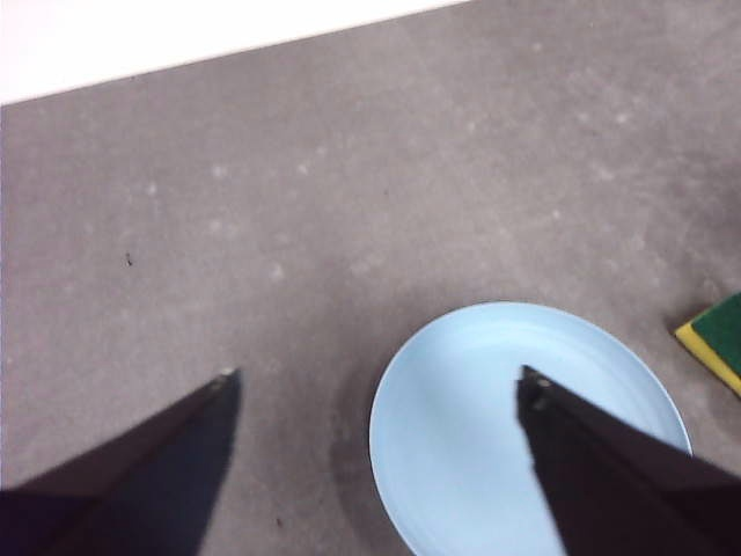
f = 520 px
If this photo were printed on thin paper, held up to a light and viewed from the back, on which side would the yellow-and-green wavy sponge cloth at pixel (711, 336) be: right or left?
Left
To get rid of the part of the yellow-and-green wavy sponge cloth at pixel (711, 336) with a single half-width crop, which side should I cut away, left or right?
Right
